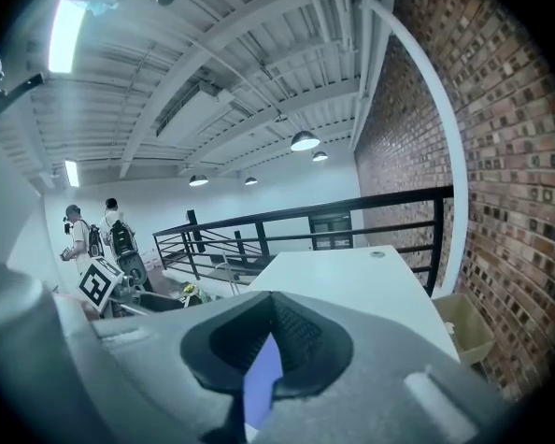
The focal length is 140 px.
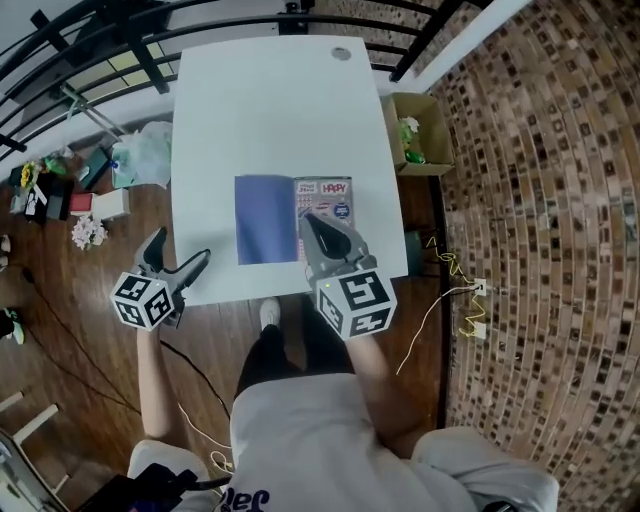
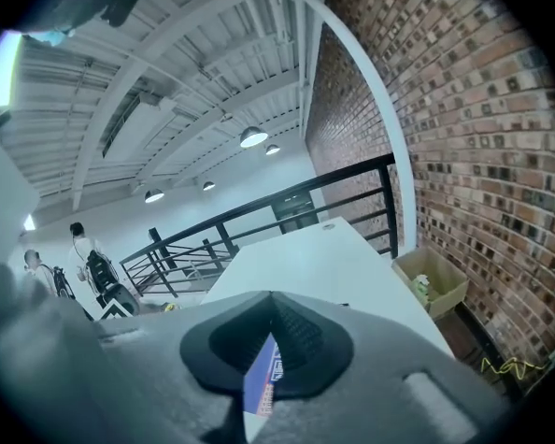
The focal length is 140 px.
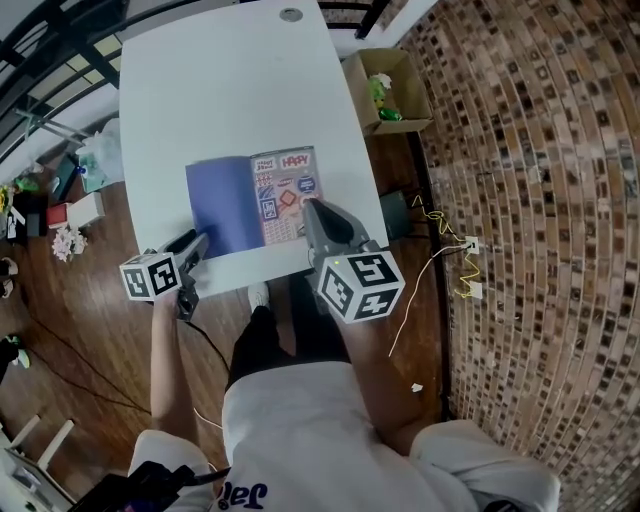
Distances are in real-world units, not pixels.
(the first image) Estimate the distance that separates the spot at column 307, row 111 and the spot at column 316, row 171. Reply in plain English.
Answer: I'd say 9.7 feet.
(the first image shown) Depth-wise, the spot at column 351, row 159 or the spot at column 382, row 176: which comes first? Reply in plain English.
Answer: The spot at column 382, row 176 is the nearer one.
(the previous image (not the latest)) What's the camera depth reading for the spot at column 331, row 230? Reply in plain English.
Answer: About 2.0 feet.
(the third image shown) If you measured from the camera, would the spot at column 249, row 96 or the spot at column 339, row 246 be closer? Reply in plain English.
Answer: The nearer one is the spot at column 339, row 246.
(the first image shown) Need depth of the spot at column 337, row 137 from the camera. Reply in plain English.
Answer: Looks like 15.9 feet.
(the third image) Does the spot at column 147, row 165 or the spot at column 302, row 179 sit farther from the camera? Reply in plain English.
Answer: The farther one is the spot at column 302, row 179.
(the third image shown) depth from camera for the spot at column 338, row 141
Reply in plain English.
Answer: Roughly 6.5 feet.
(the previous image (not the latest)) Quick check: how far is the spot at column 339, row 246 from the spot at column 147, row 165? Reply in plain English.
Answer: Estimated: 15.3 feet.
